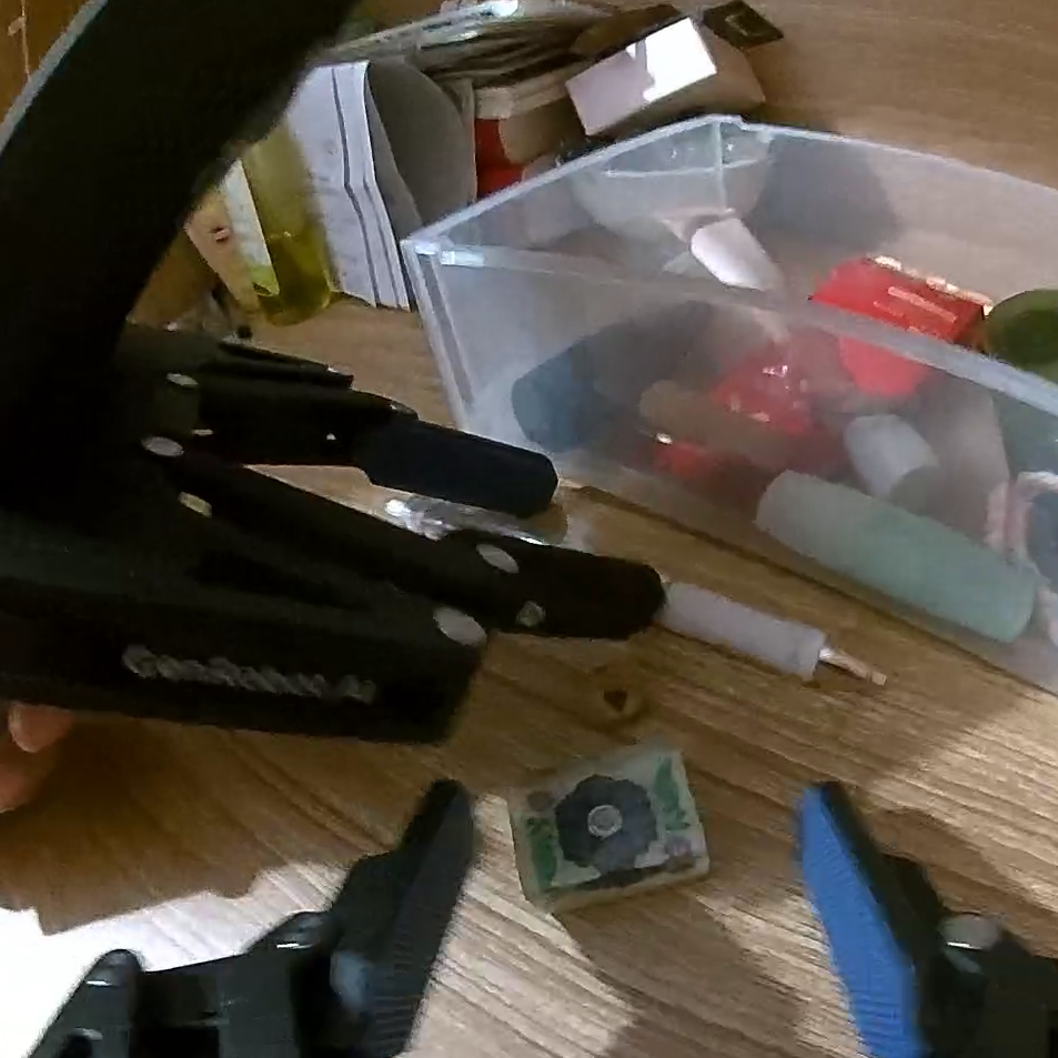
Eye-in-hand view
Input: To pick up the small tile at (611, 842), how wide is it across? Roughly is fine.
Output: 4 centimetres
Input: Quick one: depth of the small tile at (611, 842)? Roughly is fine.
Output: 12 centimetres
